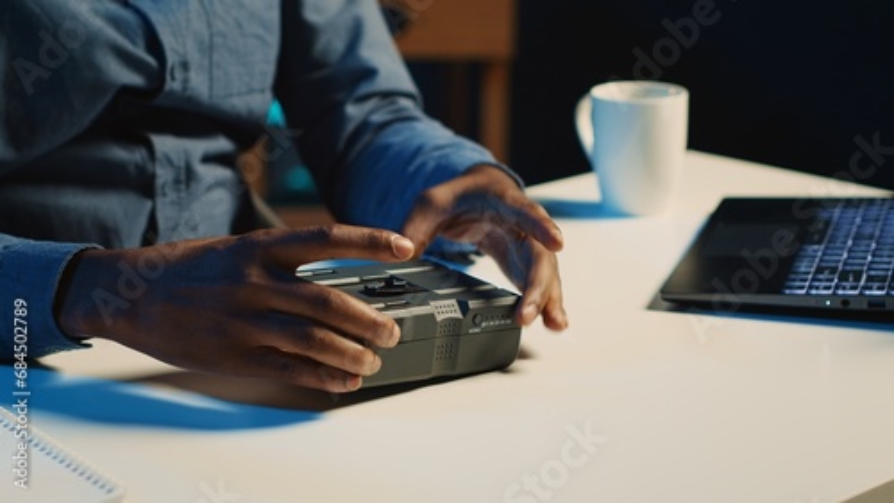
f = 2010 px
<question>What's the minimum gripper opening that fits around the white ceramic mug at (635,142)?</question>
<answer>0.3 feet.</answer>
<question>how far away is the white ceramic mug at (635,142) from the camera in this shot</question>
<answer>5.1 feet.</answer>
